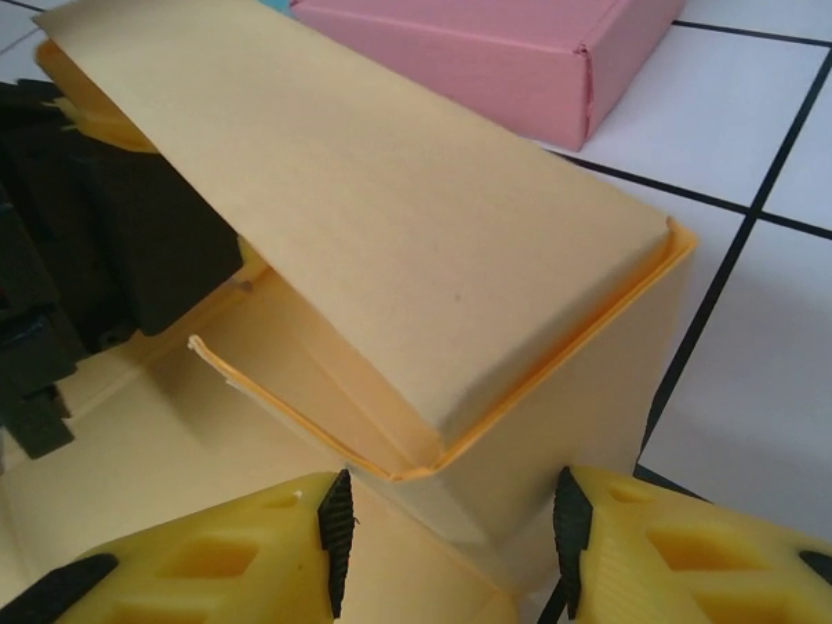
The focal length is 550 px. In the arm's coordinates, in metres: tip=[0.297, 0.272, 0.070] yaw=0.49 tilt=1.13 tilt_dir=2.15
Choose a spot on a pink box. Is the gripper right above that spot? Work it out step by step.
Pink box: at (538, 44)
Going straight down, the gripper lands at: (453, 499)
Error right in the picture ≈ 0.033 m
Error up in the picture ≈ 0.160 m
Picture right, in the arm's axes = (cos(yaw), sin(yaw)) = (cos(0.49), sin(0.49)) = (0.882, 0.471)
Picture up, in the arm's axes = (-sin(yaw), cos(yaw)) = (-0.471, 0.882)
Move = error right * picture right + error up * picture up = 0.033 * (0.882, 0.471) + 0.160 * (-0.471, 0.882) = (-0.046, 0.157) m
New position = tip + move = (0.297, 0.272) + (-0.046, 0.157) = (0.251, 0.429) m
Distance to move = sqrt((-0.046)^2 + 0.157^2) = 0.164 m
Lined up (within 0.02 m)? 0.164 >= 0.02, so no
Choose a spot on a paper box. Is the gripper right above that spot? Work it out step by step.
Paper box: at (458, 320)
Going straight down, the gripper lands at: (453, 499)
Error right in the picture ≈ 0.010 m
Error up in the picture ≈ 0.007 m
Picture right, in the arm's axes = (cos(yaw), sin(yaw)) = (cos(0.49), sin(0.49)) = (0.882, 0.471)
Picture up, in the arm's axes = (-sin(yaw), cos(yaw)) = (-0.471, 0.882)
Move = error right * picture right + error up * picture up = 0.010 * (0.882, 0.471) + 0.007 * (-0.471, 0.882) = (0.006, 0.011) m
New position = tip + move = (0.297, 0.272) + (0.006, 0.011) = (0.303, 0.283) m
Distance to move = sqrt(0.006^2 + 0.011^2) = 0.013 m
Lined up (within 0.02 m)? 0.013 < 0.02, so yes
